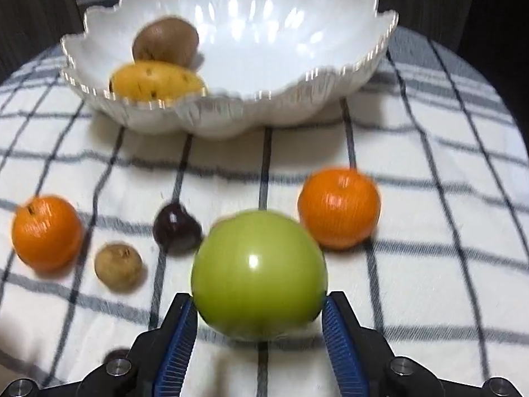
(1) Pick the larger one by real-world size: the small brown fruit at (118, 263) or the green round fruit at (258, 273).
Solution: green round fruit
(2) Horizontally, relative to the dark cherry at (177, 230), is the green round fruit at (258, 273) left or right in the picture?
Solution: right
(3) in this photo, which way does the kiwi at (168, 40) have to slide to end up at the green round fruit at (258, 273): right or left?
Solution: right
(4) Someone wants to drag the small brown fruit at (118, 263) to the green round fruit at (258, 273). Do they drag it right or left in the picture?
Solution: right
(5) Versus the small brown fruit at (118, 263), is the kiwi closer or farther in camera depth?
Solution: farther
